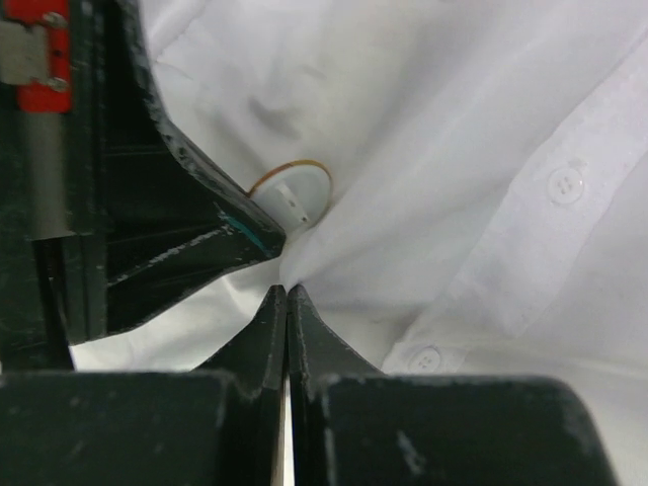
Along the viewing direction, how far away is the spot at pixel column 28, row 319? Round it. about 9 centimeters
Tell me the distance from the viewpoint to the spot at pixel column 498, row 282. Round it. about 15 centimeters
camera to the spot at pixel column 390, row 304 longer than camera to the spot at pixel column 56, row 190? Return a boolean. true
